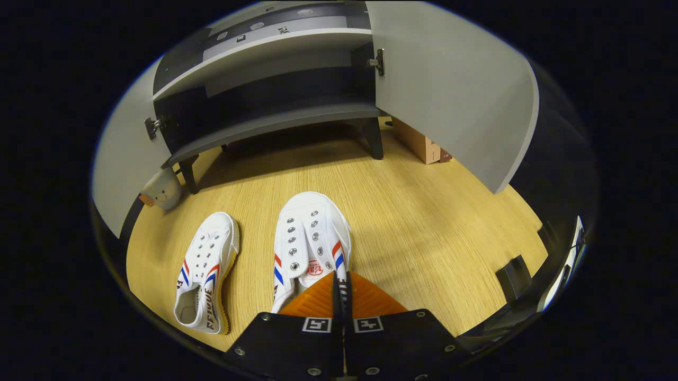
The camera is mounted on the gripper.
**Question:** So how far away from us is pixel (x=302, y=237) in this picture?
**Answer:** From the viewpoint of this photo, pixel (x=302, y=237) is 0.164 m away.

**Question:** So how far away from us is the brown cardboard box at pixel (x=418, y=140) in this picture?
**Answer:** From the viewpoint of this photo, the brown cardboard box at pixel (x=418, y=140) is 0.333 m away.

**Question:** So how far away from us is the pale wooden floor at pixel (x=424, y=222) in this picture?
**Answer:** From the viewpoint of this photo, the pale wooden floor at pixel (x=424, y=222) is 0.239 m away.

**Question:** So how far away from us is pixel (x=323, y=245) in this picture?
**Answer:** From the viewpoint of this photo, pixel (x=323, y=245) is 0.153 m away.

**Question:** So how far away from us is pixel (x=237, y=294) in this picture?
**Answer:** From the viewpoint of this photo, pixel (x=237, y=294) is 0.164 m away.

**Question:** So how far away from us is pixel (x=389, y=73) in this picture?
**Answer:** From the viewpoint of this photo, pixel (x=389, y=73) is 0.176 m away.

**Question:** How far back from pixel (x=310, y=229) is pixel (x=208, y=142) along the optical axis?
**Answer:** The additional distance from the camera to pixel (x=208, y=142), beyond pixel (x=310, y=229), is 0.069 m.

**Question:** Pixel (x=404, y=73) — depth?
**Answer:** From where the picture was taken, pixel (x=404, y=73) is about 0.147 m away.

